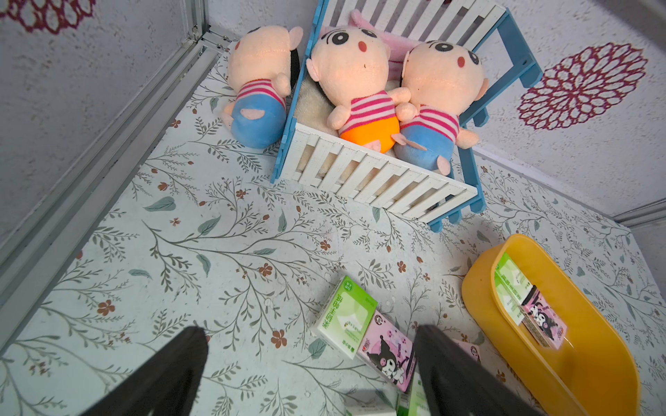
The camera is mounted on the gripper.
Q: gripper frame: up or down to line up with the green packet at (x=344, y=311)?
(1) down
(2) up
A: 1
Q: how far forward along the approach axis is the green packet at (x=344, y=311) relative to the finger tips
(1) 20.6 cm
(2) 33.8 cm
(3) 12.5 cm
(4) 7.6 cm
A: 3
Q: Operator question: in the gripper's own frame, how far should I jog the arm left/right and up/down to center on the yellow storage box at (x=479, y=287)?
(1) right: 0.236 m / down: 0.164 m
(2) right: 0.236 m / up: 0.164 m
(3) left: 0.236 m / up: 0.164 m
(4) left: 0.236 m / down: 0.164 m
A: 1
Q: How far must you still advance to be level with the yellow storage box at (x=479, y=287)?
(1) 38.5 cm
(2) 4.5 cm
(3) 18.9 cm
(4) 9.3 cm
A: 3
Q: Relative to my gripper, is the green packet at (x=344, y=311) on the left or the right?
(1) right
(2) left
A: 1
